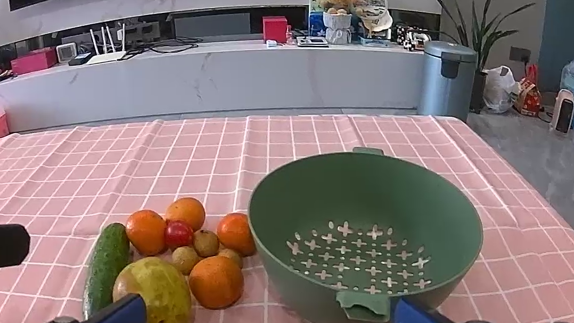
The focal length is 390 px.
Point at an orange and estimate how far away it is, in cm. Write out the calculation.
Position in the image: (216, 278)
Edge pixels: (210, 257), (223, 307)
Size in the image = sqrt((223 - 210)**2 + (307 - 257)**2) = 52 px
True size ~ 4.4 cm
Depth = focal length * true size / size in the image = 390 * 4.4 / 52 = 33.0 cm
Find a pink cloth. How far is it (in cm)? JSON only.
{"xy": [64, 183], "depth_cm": 51.8}
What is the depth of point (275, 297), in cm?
33.3
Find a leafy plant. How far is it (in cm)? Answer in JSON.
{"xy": [482, 34], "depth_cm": 164.3}
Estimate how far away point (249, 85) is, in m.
1.797
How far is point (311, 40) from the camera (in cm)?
178.5
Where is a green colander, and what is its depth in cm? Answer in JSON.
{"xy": [359, 229], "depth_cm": 40.9}
